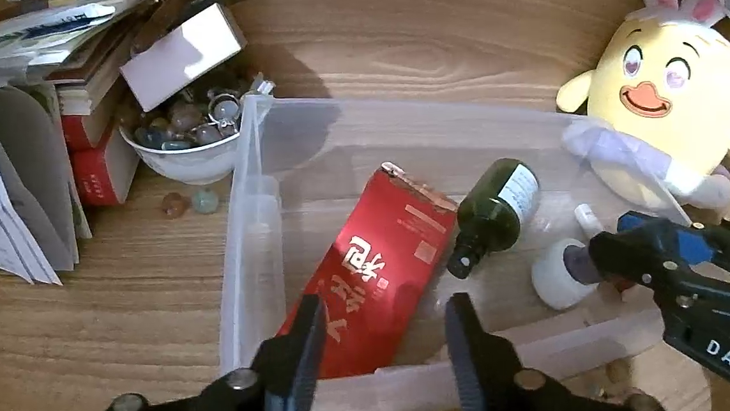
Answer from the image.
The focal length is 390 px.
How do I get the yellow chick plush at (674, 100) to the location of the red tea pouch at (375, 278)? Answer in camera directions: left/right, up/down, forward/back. 9.1 inches left, 4.8 inches down and 1.4 inches back
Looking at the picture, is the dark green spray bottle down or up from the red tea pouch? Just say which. Up
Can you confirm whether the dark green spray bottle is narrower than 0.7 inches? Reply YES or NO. NO
